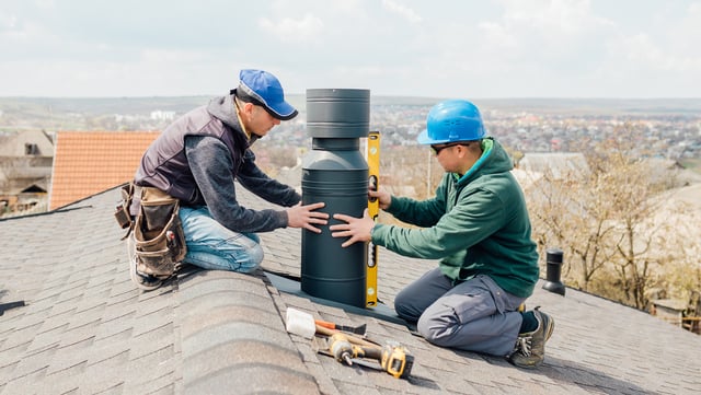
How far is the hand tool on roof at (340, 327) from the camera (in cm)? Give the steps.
Edge pixels: (315, 325), (366, 329)
True size ≈ 25.9 cm
Size in the image = √((366 − 315)² + (329 − 325)²) = 51 px
Focal length ≈ 620 px
Depth = focal length × true size / size in the image = 620 × 25.9 / 51 = 314.9 cm
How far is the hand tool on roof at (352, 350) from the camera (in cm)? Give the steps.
Edge pixels: (328, 342), (413, 365)
True size ≈ 38.9 cm
Size in the image = √((413 − 328)² + (365 − 342)²) = 88 px
Depth = focal length × true size / size in the image = 620 × 38.9 / 88 = 274.1 cm
